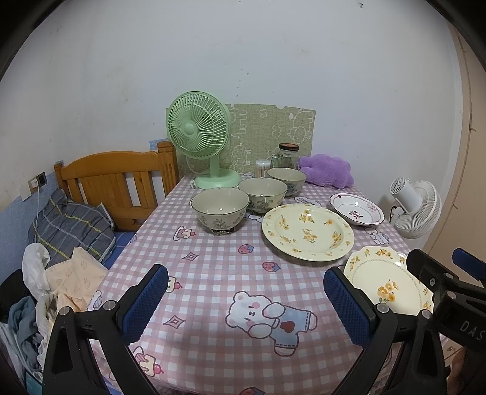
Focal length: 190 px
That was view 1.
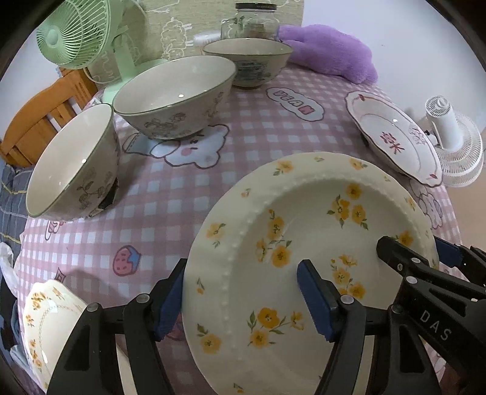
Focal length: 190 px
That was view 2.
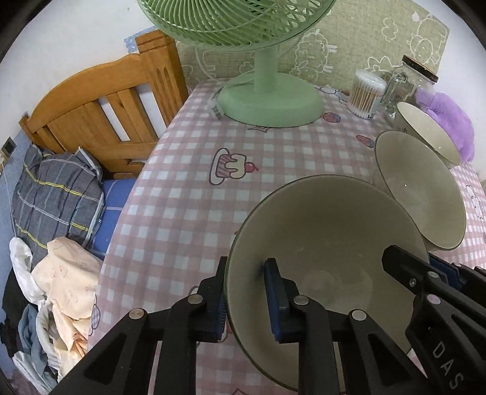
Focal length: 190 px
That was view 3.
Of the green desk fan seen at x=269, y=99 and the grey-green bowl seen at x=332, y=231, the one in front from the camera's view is the grey-green bowl.
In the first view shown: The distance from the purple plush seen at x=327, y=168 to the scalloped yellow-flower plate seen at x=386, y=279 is 47cm.
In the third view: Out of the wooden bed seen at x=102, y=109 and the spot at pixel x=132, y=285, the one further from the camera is the wooden bed seen at x=102, y=109.
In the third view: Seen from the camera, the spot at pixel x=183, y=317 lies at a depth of 6cm.
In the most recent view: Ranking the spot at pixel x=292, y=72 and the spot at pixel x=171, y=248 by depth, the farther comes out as the spot at pixel x=292, y=72.
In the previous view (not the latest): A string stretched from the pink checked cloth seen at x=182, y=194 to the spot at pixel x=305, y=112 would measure 18cm.
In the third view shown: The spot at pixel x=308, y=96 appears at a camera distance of 26cm.
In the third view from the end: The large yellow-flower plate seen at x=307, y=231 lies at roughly 42cm from the camera.
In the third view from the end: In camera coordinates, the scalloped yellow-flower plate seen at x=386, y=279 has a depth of 28cm.
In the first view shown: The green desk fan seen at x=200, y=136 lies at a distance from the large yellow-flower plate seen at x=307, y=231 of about 38cm.
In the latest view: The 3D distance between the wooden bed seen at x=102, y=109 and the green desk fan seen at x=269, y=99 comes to 52cm.
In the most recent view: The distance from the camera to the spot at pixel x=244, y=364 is 11cm.
